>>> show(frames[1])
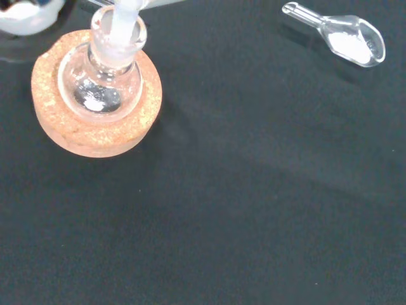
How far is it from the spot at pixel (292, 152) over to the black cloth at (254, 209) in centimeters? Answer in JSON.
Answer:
{"value_cm": 6.1}
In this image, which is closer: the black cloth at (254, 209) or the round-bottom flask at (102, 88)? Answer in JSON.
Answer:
{"value": "round-bottom flask"}
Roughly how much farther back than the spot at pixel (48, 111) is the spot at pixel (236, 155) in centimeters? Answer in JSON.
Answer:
{"value_cm": 6.9}
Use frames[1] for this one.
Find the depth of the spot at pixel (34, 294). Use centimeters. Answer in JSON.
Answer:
{"value_cm": 22.5}
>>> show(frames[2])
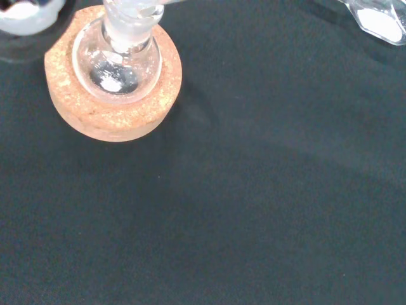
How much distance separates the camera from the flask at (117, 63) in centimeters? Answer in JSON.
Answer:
{"value_cm": 20.8}
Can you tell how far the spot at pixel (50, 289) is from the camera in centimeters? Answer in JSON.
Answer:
{"value_cm": 21.5}
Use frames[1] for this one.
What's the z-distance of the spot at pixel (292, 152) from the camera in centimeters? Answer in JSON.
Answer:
{"value_cm": 31.4}
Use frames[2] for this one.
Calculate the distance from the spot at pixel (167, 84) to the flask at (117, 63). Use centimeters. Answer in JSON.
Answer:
{"value_cm": 3.7}
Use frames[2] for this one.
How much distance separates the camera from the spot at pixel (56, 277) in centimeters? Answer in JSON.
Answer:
{"value_cm": 21.7}
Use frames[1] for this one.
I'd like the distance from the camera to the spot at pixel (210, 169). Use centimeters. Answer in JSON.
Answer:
{"value_cm": 28.5}
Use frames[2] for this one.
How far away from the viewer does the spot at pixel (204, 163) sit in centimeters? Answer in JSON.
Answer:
{"value_cm": 26.1}
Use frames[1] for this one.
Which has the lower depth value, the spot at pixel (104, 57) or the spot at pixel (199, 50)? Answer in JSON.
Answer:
{"value": "spot at pixel (104, 57)"}
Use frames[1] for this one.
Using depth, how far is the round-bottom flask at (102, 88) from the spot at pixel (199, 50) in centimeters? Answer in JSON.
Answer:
{"value_cm": 10.9}
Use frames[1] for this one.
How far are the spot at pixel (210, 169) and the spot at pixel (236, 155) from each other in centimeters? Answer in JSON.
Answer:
{"value_cm": 2.5}
